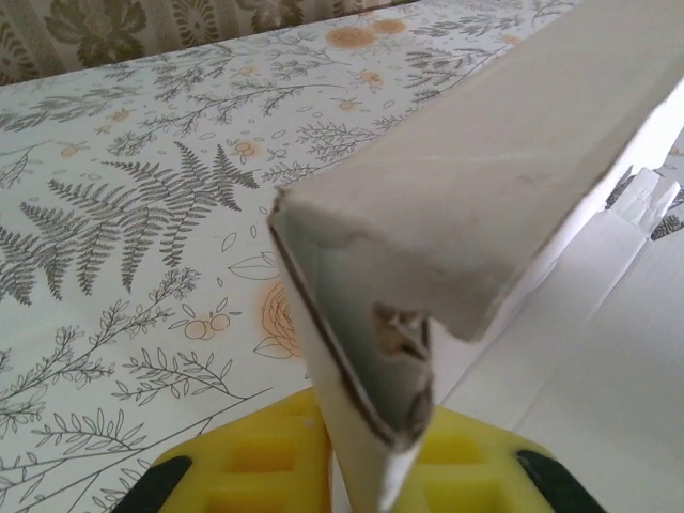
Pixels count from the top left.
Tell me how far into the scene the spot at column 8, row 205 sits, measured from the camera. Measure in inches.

9

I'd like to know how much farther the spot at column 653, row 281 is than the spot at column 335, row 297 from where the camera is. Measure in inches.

5

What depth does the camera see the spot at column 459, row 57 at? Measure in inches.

13

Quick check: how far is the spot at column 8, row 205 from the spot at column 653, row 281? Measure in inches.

13

